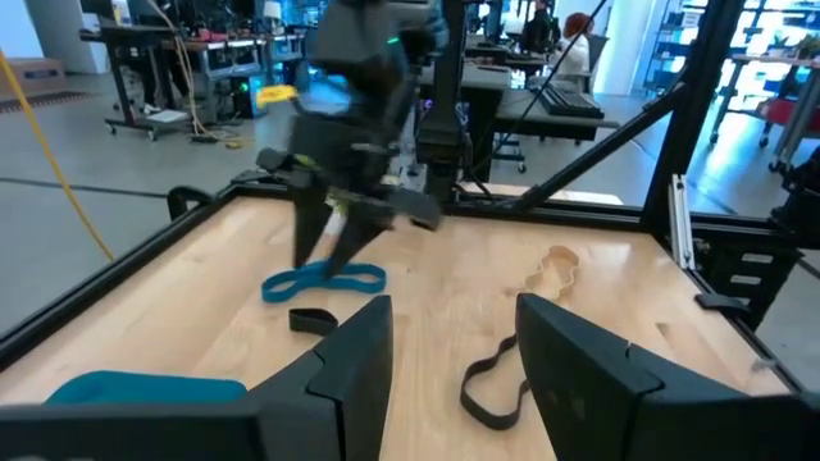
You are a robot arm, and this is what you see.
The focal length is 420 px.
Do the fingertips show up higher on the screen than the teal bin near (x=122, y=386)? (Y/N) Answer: Y.
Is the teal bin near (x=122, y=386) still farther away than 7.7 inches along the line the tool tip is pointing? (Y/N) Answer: N.
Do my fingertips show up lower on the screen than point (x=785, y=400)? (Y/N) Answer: N.
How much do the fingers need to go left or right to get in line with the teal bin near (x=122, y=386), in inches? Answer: left by 8.4
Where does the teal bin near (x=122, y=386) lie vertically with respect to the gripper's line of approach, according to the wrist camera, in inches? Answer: down by 5.5
